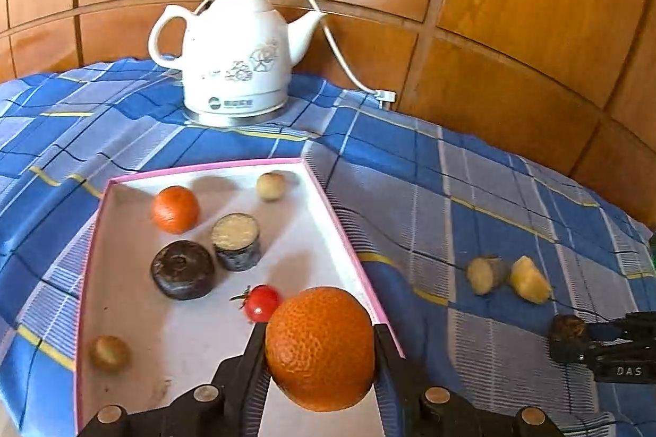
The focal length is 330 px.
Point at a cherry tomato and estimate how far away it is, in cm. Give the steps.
Position in the image: (262, 302)
Endpoints: (244, 314), (274, 288)
Apparent size = √((274 - 244)² + (314 - 288)²) = 40 px
Actual size ≈ 2.5 cm
Distance from the camera = focal length × actual size / apparent size = 330 × 2.5 / 40 = 20.6 cm
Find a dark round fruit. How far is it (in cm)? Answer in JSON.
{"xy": [183, 269], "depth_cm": 20.3}
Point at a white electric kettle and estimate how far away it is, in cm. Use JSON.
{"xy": [233, 51], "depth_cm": 32.3}
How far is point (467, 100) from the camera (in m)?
0.49
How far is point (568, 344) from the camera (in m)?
0.21
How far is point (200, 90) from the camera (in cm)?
35.7
